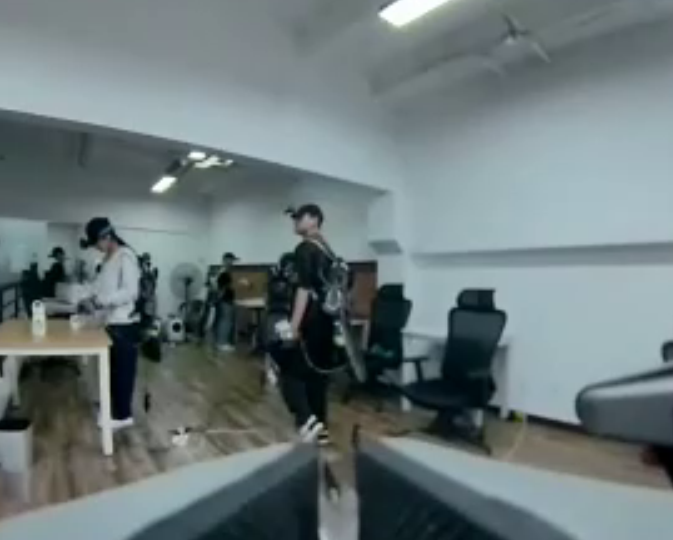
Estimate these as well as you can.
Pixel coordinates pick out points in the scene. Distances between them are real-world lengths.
### Straight-line distance, the point at (228,218) to the point at (416,348)? Spell it out.
Twelve feet

### Need depth of the point at (228,218) from the camera. Spell it out.
Nineteen feet

### Quick one: the point at (559,371) nearer the lens than the point at (416,348)?
Yes

